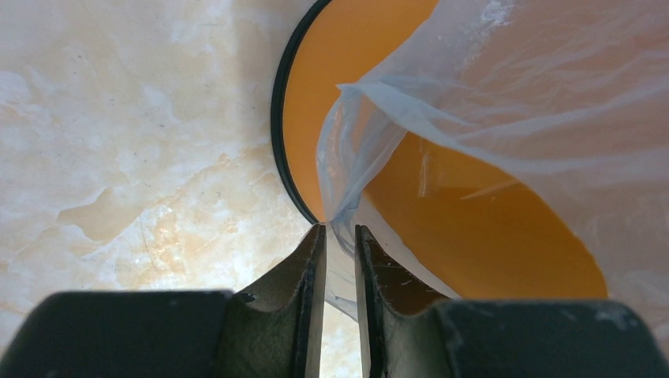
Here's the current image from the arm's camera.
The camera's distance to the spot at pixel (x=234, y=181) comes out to 0.242 metres.
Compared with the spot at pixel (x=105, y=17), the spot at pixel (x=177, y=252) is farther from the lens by 0.048 metres.
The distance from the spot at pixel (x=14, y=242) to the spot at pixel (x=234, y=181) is 0.124 metres.
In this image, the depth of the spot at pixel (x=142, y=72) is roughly 0.199 metres.
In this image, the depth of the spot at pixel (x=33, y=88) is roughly 0.177 metres.
